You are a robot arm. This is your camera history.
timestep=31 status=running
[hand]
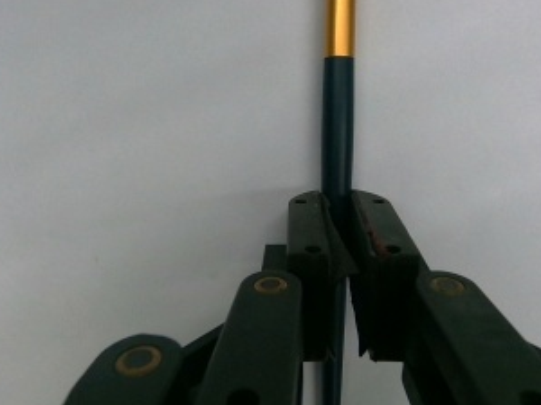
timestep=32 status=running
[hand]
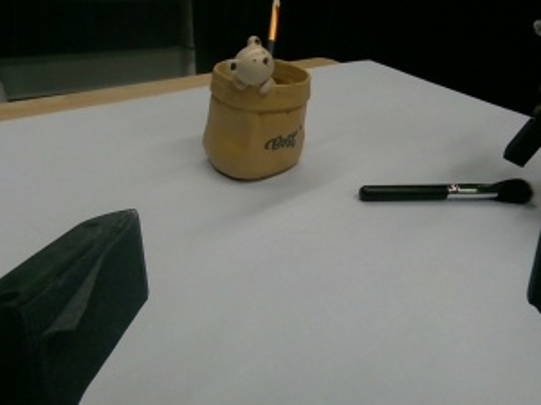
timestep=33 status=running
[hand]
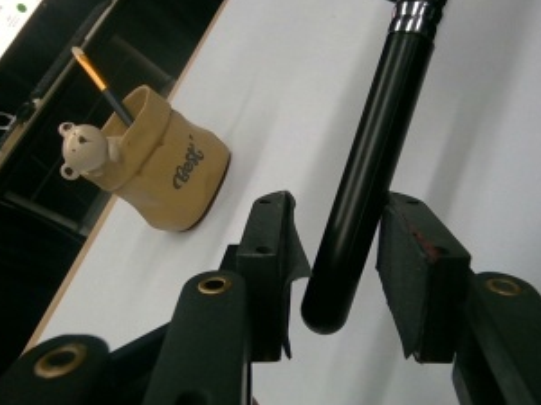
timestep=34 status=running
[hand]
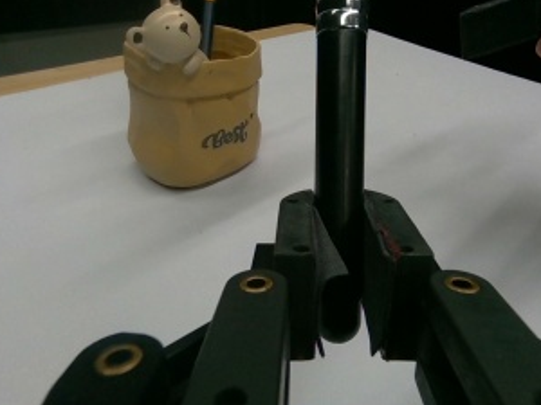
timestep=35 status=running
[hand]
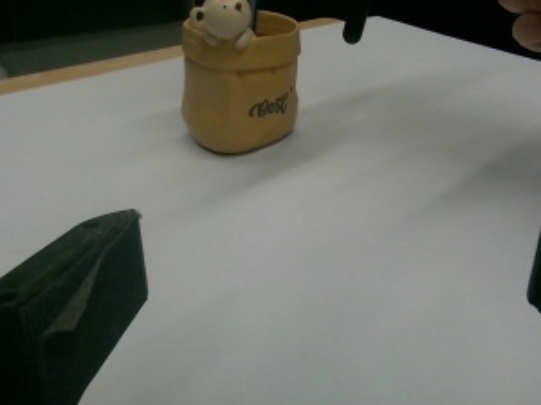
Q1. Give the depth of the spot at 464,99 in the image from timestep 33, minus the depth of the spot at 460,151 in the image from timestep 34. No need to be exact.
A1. -12cm

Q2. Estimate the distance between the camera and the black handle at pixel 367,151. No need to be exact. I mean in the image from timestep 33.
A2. 9cm

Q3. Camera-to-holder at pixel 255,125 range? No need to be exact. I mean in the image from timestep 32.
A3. 29cm

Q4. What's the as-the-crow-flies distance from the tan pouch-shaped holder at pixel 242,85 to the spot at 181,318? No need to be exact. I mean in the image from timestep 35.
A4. 15cm

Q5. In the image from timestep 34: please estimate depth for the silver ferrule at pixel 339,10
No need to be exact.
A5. 8cm

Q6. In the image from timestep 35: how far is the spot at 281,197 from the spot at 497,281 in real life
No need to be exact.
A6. 13cm

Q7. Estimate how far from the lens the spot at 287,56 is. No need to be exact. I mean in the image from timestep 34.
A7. 45cm

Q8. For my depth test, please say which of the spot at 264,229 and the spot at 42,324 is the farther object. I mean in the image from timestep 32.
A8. the spot at 264,229

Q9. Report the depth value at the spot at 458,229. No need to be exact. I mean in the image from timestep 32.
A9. 28cm

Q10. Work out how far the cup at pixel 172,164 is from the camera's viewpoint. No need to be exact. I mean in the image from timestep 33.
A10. 27cm

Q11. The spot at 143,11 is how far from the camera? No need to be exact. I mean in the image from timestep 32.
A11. 163cm

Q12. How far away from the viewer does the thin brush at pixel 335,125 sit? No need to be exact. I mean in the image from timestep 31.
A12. 10cm

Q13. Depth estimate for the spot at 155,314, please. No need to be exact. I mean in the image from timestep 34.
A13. 17cm

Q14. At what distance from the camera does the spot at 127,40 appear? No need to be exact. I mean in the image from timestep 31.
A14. 10cm

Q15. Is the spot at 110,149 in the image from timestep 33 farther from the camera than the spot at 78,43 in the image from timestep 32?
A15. no

